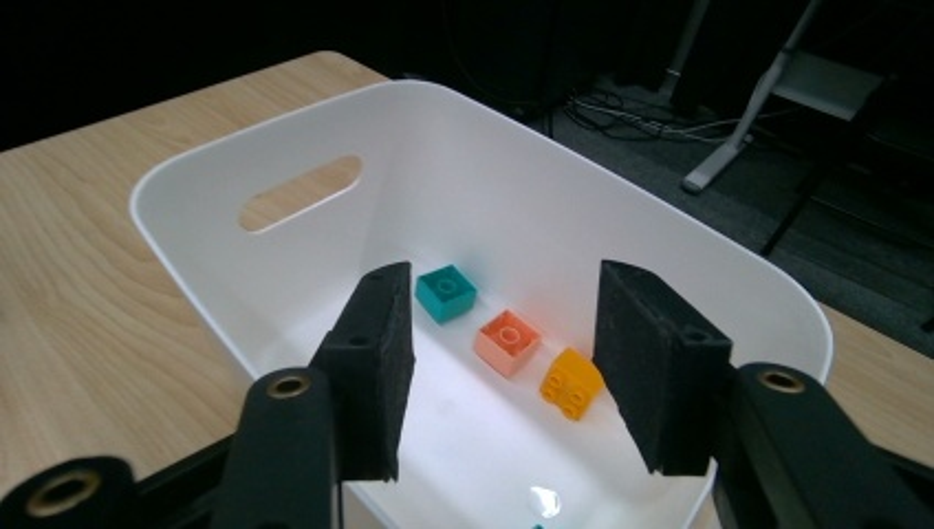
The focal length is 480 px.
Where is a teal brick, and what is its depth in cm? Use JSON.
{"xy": [446, 294], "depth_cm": 33.0}
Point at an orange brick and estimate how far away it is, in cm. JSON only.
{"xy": [571, 384], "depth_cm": 28.4}
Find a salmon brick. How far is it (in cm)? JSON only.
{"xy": [507, 340], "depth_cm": 31.4}
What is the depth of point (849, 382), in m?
0.349
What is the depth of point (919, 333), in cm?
129.6
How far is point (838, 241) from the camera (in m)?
1.531
